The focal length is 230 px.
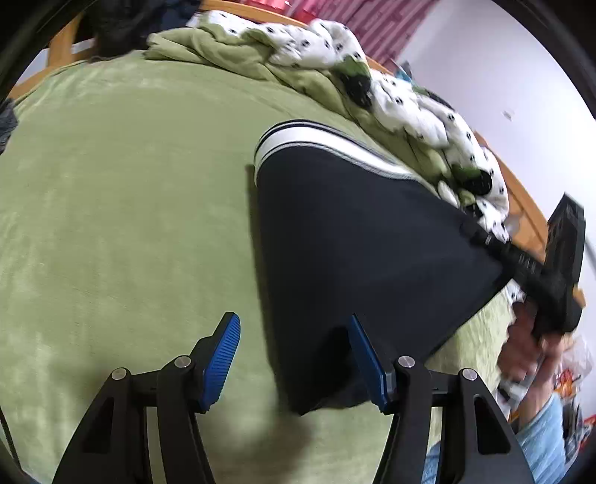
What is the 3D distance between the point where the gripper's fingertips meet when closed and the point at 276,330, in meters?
0.045

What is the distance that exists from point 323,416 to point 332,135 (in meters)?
0.274

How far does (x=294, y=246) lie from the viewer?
0.168 metres

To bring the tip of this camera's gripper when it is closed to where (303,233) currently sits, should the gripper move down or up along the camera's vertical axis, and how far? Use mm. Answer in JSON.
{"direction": "up", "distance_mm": 53}

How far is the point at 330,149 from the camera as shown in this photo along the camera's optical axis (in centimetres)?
21.0

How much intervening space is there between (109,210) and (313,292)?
196 mm

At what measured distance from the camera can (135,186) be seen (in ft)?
0.602

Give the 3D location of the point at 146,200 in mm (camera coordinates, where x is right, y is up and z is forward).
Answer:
(-143, 56, 182)

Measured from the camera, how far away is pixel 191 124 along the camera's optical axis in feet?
0.911

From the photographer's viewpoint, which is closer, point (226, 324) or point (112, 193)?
point (226, 324)

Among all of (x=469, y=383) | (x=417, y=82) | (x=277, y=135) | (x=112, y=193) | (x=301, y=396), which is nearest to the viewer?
(x=469, y=383)

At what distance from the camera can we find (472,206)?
2.048ft

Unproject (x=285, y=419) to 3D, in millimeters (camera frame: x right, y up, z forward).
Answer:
(-7, -120, 142)

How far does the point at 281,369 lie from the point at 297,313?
2.07 inches

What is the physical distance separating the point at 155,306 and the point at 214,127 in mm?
283

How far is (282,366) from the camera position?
0.165 m

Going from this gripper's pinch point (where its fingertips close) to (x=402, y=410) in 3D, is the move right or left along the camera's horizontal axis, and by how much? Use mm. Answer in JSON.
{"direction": "right", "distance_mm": 32}

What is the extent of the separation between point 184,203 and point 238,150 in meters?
0.131

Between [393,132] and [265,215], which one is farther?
[393,132]

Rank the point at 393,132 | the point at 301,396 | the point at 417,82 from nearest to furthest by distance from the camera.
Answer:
1. the point at 301,396
2. the point at 393,132
3. the point at 417,82

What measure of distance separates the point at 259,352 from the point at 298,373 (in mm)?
38

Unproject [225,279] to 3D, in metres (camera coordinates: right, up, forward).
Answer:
(-0.057, -0.017, 0.183)

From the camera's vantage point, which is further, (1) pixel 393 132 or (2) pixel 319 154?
(1) pixel 393 132

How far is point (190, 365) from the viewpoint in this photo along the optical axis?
7.1 centimetres

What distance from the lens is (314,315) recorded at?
0.466 feet

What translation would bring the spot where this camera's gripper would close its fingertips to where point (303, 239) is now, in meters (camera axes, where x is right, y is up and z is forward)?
(0.007, 0.048, 0.035)

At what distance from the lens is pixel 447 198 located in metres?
0.677
